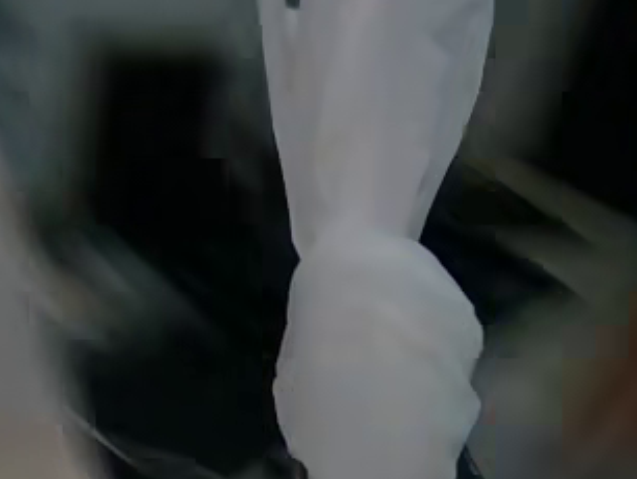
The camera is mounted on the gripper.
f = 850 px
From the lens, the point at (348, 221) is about 9.8 cm away.
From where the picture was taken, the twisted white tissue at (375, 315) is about 8.2 cm away.
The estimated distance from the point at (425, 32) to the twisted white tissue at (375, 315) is 4.6 cm.
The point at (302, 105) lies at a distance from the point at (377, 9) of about 1.6 cm.
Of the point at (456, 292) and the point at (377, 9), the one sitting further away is the point at (377, 9).
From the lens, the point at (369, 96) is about 10.7 cm away.
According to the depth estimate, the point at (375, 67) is 10.9 cm from the camera.
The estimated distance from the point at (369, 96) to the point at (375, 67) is 0.4 cm.
